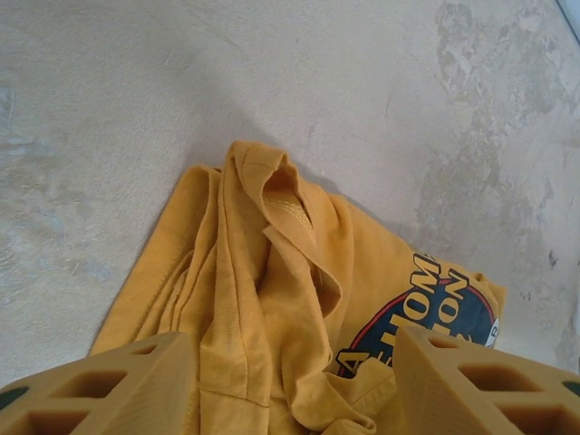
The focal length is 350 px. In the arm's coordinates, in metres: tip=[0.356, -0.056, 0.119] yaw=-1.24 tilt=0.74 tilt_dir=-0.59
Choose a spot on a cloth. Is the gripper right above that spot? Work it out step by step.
Cloth: at (291, 290)
Where the gripper would land: (175, 279)
Offset right in the picture ~ 0.037 m
Offset up in the picture ~ -0.001 m
Picture right, in the arm's axes = (cos(yaw), sin(yaw)) = (cos(-1.24), sin(-1.24)) = (0.325, -0.946)
Picture up, in the arm's axes = (-sin(yaw), cos(yaw)) = (0.946, 0.325)
Move = offset right * picture right + offset up * picture up = 0.037 * (0.325, -0.946) + (-0.001) * (0.946, 0.325) = (0.011, -0.035) m
Target = tip + move = (0.356, -0.056) + (0.011, -0.035) = (0.367, -0.091) m
Length of the move = sqrt(0.011**2 + (-0.035)**2) = 0.037 m
Lined up (within 0.02 m)? 0.037 >= 0.02, so no
